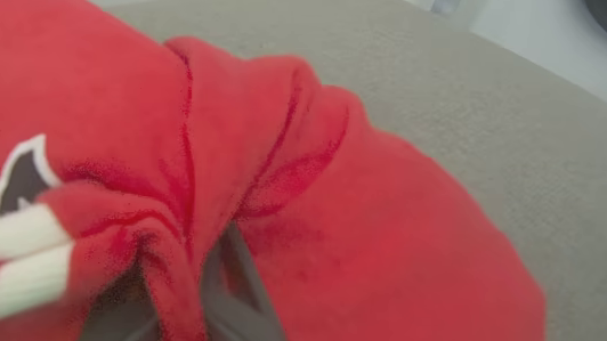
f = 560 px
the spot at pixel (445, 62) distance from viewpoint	0.45 meters.
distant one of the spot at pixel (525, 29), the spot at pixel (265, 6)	The spot at pixel (525, 29).
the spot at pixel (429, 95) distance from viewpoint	0.39 meters.
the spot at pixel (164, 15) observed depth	0.39 meters.
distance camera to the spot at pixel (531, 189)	0.34 meters.
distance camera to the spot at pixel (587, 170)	0.37 meters.
